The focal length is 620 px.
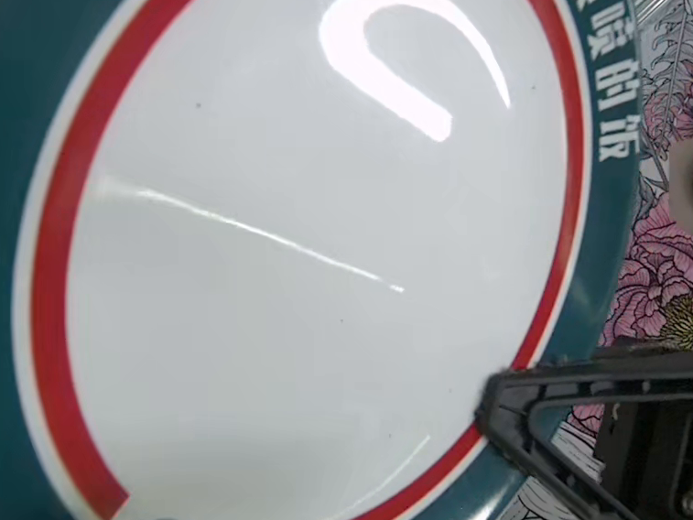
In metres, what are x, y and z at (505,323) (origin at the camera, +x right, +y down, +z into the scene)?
(0.046, 0.016, 0.176)

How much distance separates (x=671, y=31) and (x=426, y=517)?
870mm

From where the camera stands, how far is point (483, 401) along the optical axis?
0.584 ft

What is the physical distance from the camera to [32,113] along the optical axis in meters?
0.09

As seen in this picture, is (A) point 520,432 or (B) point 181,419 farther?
(A) point 520,432

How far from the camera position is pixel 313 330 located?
0.14 m

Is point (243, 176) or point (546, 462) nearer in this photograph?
point (243, 176)

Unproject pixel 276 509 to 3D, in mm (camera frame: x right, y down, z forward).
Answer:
(-15, 52, 147)

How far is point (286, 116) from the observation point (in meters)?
0.12

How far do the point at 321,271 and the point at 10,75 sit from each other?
0.243 ft

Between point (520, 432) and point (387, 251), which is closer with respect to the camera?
point (387, 251)

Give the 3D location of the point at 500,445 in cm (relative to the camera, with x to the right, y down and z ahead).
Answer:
(4.5, 4.9, 17.8)

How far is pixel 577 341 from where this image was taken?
0.626ft

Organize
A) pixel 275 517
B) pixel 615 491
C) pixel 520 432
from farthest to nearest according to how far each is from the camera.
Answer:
pixel 615 491
pixel 520 432
pixel 275 517

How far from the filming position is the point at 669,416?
187mm

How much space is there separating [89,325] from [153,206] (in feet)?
0.07

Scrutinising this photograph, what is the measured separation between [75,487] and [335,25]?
90 millimetres

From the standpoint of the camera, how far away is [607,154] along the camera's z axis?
6.72 inches

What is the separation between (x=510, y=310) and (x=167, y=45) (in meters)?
0.12

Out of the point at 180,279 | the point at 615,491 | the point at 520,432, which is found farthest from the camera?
the point at 615,491

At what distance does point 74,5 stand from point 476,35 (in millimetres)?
88

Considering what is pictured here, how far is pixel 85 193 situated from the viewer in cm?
9.9

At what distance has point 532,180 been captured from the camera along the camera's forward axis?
164 mm
